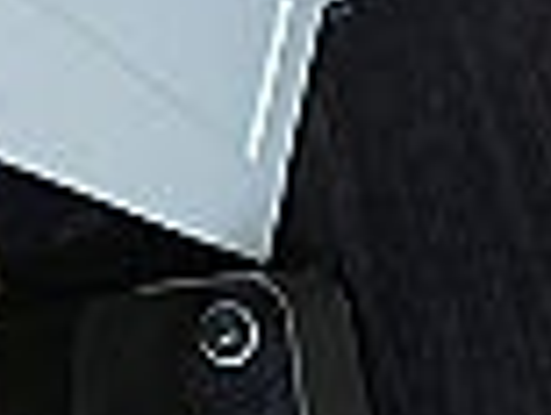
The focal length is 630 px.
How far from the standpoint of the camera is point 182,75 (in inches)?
22.33

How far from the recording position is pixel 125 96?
0.494 metres

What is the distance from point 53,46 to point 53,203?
644 millimetres

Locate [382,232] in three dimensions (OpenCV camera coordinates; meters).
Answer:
(0.128, 0.030, 0.831)

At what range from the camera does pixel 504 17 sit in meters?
0.824

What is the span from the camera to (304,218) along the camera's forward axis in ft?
2.842

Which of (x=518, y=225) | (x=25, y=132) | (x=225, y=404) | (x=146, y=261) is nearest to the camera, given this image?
(x=25, y=132)

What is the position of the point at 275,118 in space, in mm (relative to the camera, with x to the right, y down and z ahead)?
(-2, -108, 764)

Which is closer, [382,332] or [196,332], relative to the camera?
[196,332]

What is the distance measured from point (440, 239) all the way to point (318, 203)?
0.505ft

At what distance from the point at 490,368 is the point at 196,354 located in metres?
0.358

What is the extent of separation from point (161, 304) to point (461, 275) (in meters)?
0.371

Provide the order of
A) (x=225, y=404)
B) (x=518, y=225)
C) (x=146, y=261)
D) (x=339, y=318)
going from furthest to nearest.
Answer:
(x=146, y=261)
(x=518, y=225)
(x=339, y=318)
(x=225, y=404)

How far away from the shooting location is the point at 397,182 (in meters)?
0.837

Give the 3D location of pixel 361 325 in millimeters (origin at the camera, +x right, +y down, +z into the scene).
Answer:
(100, 144, 815)

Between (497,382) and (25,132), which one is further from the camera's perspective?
(497,382)

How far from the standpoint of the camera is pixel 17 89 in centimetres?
38.6

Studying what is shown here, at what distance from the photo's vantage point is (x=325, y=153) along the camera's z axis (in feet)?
2.879

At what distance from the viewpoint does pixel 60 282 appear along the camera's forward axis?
969 millimetres

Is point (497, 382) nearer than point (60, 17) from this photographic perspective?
No

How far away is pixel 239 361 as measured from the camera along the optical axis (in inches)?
21.99

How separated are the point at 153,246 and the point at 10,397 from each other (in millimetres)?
324

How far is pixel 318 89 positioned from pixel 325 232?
202mm
